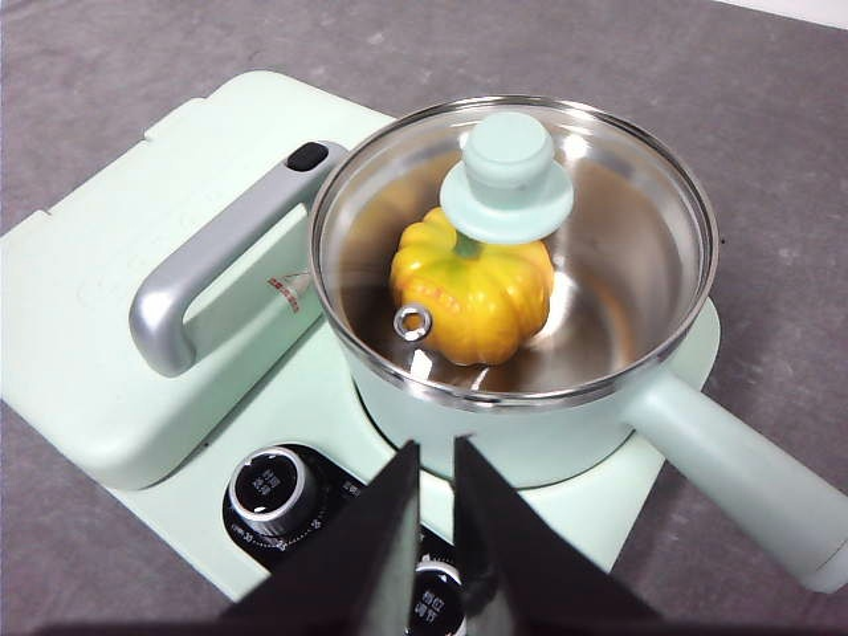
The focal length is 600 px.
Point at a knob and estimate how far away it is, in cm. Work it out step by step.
Location: (272, 489)
Opposite edges: (243, 460), (304, 521)
Size in the image = √((304 - 243)² + (521 - 460)²) = 86 px
Physical size ≈ 3.7 cm
Distance = focal length · physical size / size in the image = 600 · 3.7 / 86 = 25.8 cm
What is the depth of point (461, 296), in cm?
27.1
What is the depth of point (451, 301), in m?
0.27
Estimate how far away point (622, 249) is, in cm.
27.5
